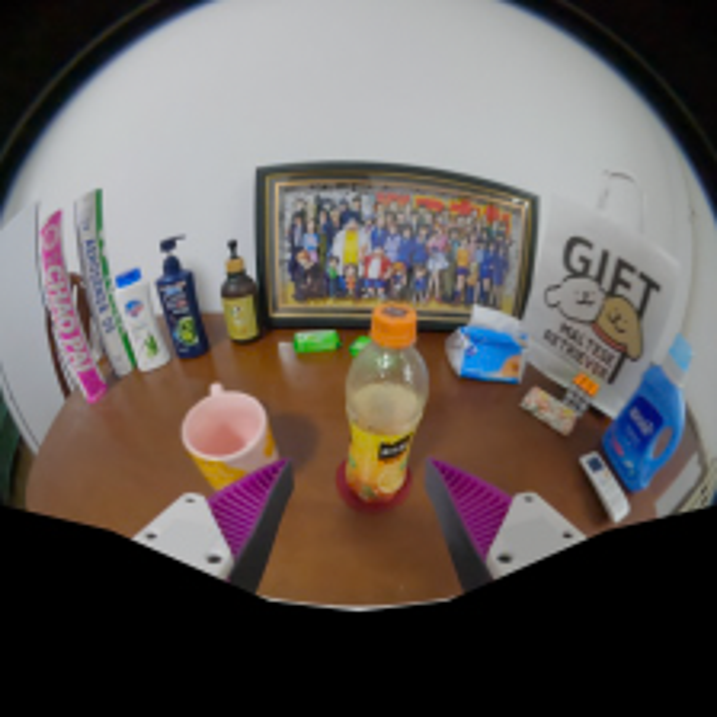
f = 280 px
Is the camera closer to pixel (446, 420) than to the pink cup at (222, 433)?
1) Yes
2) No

2

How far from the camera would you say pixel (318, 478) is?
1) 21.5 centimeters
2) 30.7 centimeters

2

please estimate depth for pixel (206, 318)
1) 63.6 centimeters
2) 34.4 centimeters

1

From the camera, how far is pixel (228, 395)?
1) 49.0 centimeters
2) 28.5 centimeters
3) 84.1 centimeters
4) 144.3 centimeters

2

